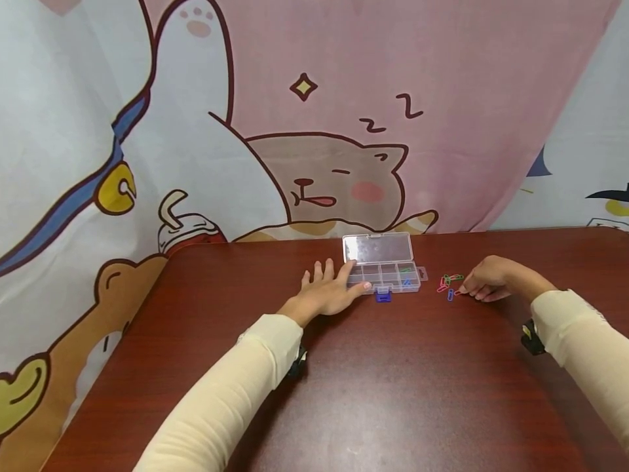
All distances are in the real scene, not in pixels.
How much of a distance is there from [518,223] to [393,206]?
0.30m

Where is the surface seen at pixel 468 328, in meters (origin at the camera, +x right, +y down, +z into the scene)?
(0.258, 0.172, 0.491)

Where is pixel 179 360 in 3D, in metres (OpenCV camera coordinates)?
(-0.208, 0.213, 0.499)

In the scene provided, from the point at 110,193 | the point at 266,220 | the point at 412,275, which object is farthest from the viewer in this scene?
the point at 266,220

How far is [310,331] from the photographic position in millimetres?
530

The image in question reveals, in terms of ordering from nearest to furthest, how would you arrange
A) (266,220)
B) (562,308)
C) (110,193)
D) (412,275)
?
1. (562,308)
2. (110,193)
3. (412,275)
4. (266,220)

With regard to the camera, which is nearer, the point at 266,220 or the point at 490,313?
the point at 490,313

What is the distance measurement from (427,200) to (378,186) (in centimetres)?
11.7

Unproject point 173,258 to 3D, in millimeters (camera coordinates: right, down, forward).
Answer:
(-315, 56, 731)

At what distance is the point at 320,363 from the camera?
473mm

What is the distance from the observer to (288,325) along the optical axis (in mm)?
408

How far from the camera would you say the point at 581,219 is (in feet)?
2.05

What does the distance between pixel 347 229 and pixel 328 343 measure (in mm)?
290

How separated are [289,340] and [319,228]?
1.103 ft

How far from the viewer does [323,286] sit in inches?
20.41

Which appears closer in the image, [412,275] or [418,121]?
[418,121]

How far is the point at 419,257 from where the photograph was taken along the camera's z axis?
0.61 meters

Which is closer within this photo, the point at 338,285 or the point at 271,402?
the point at 271,402

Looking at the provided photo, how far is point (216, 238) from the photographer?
73.7 centimetres

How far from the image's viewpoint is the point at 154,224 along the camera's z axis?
2.087 ft

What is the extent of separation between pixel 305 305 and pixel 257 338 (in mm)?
94

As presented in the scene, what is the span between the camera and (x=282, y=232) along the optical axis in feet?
2.30

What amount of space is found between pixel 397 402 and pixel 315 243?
0.39 meters
